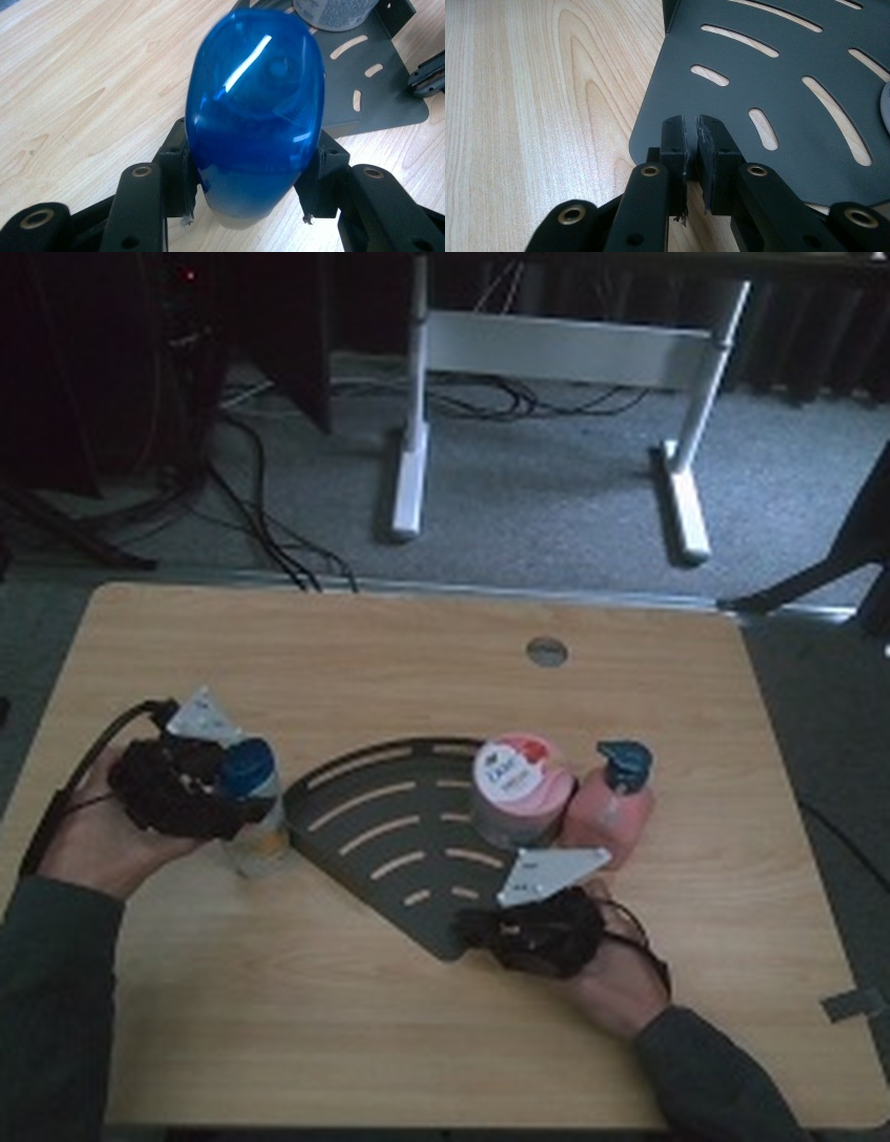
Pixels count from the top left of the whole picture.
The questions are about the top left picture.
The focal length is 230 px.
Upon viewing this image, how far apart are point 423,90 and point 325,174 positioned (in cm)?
20.8

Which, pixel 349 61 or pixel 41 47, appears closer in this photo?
pixel 349 61

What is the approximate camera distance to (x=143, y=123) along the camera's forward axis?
231 millimetres

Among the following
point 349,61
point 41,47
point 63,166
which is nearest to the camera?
point 63,166

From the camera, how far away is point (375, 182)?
2.62 inches

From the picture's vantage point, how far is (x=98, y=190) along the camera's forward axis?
0.681 feet

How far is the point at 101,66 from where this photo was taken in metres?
0.257

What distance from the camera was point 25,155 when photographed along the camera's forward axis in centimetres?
22.2

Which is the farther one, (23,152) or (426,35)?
(426,35)

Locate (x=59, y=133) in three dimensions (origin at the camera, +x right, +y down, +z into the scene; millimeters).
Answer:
(-165, 8, 229)

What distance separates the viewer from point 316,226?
19.0 cm

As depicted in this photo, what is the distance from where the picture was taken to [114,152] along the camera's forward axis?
0.220 metres

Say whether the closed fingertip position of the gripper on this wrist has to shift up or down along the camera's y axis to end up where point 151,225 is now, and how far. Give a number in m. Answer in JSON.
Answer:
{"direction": "down", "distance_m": 0.016}

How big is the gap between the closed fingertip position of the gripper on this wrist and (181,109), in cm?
13.6

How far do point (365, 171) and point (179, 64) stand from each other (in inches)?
8.75

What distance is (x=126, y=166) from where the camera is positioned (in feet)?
0.705

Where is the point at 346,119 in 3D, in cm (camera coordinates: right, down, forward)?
(12.3, -0.7, 22.4)

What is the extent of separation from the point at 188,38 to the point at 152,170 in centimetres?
22.9

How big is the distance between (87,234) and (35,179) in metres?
0.204

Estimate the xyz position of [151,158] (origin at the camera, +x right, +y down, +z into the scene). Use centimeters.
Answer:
(-6.7, 3.1, 21.7)

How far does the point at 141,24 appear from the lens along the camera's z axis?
0.911ft

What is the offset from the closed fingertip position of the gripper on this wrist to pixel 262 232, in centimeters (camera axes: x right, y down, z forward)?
(2.3, 8.3, 7.8)

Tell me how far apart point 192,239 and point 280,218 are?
0.077 m

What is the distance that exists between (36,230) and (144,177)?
1.07 inches

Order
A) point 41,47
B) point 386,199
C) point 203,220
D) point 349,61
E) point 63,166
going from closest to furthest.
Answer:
point 386,199
point 203,220
point 63,166
point 349,61
point 41,47

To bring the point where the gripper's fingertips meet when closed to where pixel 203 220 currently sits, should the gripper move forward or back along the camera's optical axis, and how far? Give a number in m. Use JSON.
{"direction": "forward", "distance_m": 0.083}

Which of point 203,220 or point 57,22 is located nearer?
point 203,220
